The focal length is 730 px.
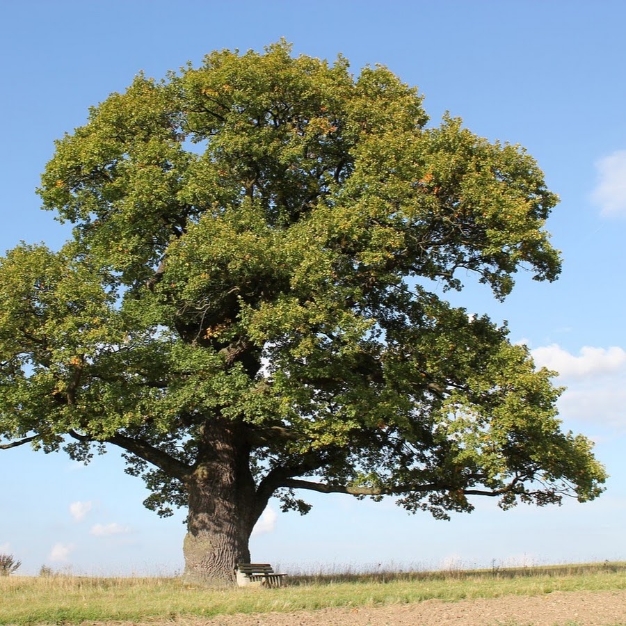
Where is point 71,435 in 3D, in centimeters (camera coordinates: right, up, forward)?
(-695, -353, 2111)

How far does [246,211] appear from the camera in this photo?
21.5 meters

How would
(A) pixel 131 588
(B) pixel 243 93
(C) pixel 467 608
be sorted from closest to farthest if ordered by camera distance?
(C) pixel 467 608, (A) pixel 131 588, (B) pixel 243 93

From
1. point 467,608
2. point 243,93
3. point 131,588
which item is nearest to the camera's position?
point 467,608

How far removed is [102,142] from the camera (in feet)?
75.6

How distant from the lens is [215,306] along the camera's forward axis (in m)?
22.0

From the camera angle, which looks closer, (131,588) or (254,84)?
(131,588)

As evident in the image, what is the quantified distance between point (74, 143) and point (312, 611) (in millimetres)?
16285

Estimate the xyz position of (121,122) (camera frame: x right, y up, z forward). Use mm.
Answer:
(-6180, 6135, 23688)

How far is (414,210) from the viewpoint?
20516 mm

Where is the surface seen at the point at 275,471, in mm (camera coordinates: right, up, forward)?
(-1232, -5238, 24312)

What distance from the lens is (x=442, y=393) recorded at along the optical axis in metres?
21.9

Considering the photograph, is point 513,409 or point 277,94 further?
point 277,94

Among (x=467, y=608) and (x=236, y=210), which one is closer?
(x=467, y=608)

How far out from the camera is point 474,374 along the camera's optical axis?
67.8ft

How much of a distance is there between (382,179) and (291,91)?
181 inches

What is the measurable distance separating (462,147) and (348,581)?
519 inches

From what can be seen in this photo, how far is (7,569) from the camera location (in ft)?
80.8

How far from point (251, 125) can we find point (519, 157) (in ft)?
27.6

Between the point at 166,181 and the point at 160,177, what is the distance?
216 mm

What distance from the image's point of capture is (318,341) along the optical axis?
19.5 m

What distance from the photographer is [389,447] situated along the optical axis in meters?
23.7

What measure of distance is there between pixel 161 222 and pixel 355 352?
7.36m
